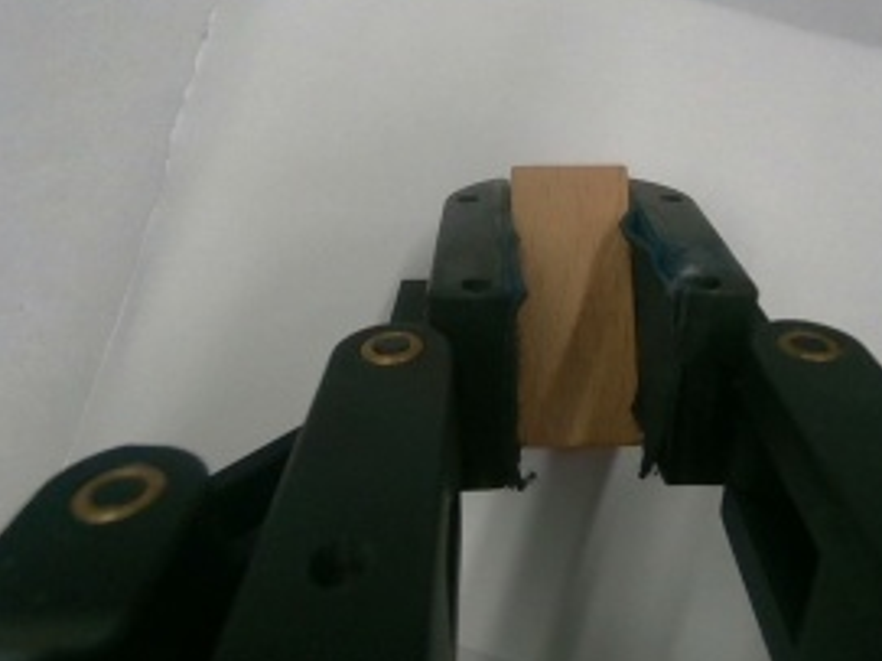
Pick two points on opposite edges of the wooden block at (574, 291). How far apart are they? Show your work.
True span ≈ 3.9 cm
Endpoints: (571, 169), (579, 449)
Span in pixels = √((579 - 571)² + (449 - 169)²) = 280 px
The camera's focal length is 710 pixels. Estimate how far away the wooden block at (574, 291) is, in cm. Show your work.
Distance = focal length · true span / span in pixels = 710 · 3.9 / 280 = 9.9 cm
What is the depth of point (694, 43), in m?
0.120
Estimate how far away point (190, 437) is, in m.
0.105
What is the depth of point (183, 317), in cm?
10.9
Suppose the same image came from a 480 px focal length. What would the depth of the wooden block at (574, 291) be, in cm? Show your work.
Distance = focal length · true span / span in pixels = 480 · 3.9 / 280 = 6.7 cm
